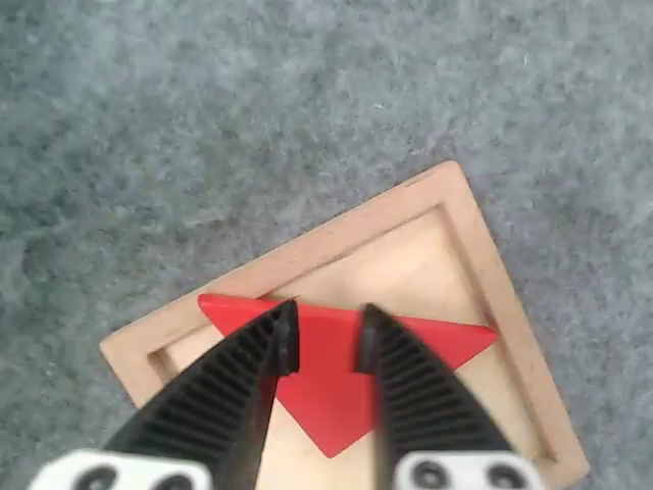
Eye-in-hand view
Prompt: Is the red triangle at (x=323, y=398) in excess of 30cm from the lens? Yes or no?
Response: No

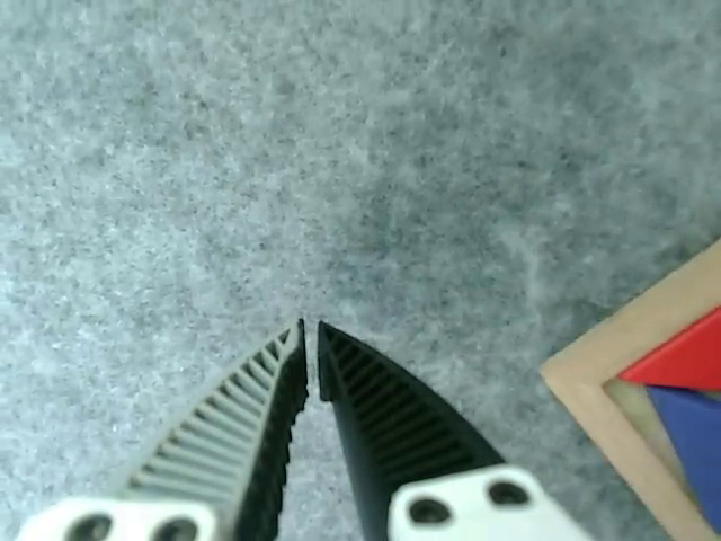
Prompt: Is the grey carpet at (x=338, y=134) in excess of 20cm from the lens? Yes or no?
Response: No

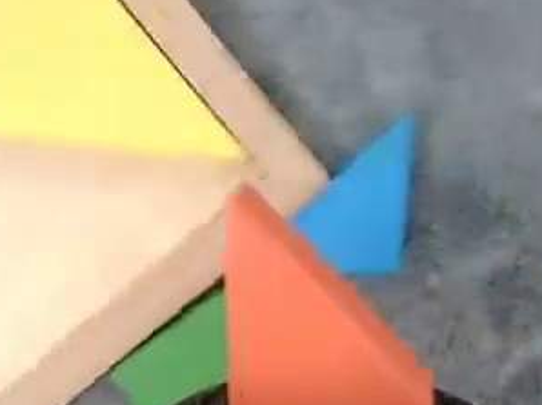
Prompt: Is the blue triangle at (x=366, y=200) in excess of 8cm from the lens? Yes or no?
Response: Yes

